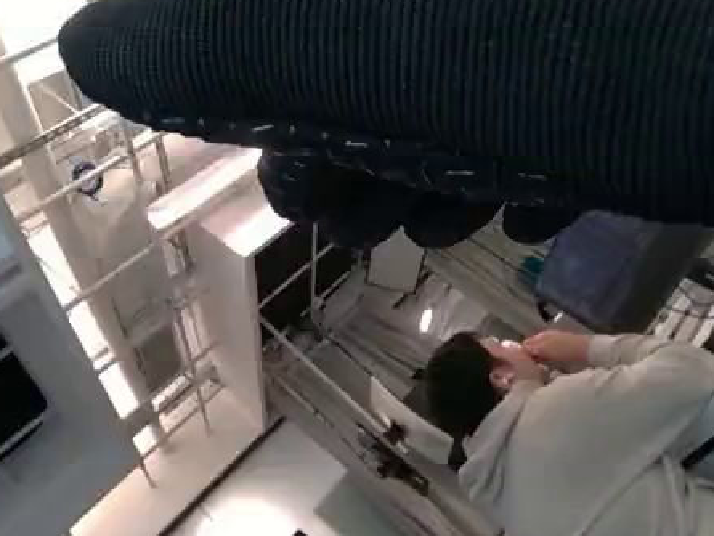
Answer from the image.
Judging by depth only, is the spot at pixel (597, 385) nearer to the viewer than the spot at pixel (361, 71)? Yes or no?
no
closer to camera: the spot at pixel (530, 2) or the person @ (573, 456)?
spot at pixel (530, 2)
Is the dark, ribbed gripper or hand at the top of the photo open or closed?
The photo doesn't show clearly whether it is open or closed.
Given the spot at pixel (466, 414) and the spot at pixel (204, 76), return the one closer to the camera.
spot at pixel (204, 76)
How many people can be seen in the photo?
One person.
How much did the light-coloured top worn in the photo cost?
The photo can't tell us what the top cost.
